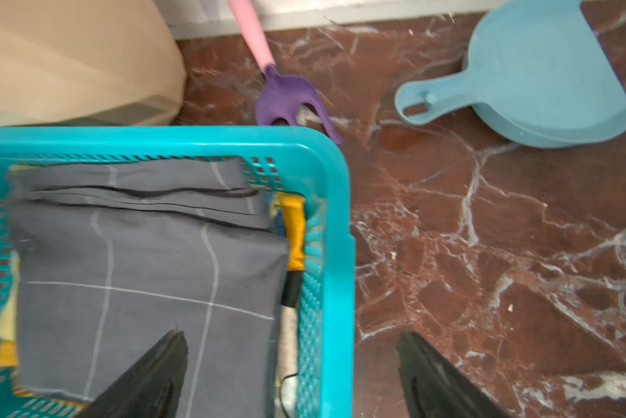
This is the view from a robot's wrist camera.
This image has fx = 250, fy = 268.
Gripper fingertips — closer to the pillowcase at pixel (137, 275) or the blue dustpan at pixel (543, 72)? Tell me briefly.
The pillowcase is nearer.
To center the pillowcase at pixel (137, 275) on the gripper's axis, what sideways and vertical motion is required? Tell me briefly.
You'd move 132 mm left and 59 mm down.
